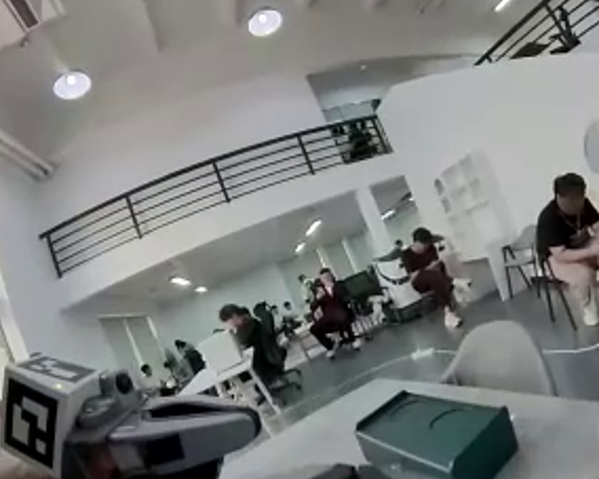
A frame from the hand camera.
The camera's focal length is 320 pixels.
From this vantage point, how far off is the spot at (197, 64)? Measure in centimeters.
Around 591.7 centimeters.
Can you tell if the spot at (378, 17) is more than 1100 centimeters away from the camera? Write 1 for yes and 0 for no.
0
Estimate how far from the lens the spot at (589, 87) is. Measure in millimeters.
Around 2283 millimeters.
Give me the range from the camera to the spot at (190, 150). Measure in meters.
Around 5.605 meters.
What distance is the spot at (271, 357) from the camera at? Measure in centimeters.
Around 357.4 centimeters.
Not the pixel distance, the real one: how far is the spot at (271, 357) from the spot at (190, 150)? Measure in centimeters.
Around 389.1 centimeters.
